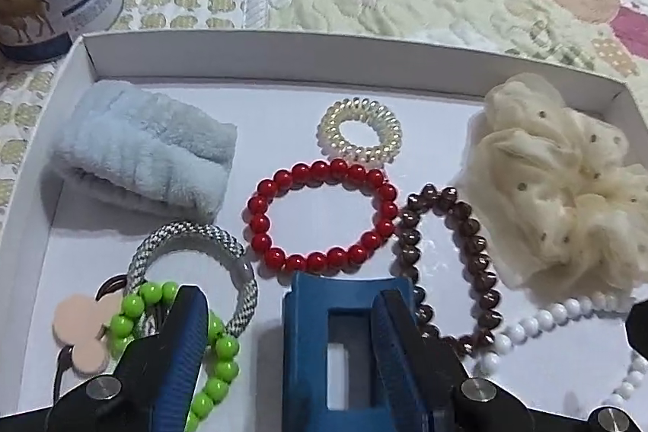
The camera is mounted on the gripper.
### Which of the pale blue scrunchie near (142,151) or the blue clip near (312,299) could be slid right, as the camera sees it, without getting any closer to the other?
the blue clip

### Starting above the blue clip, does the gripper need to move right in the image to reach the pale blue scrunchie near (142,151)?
no

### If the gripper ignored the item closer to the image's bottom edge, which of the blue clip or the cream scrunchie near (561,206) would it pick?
the cream scrunchie

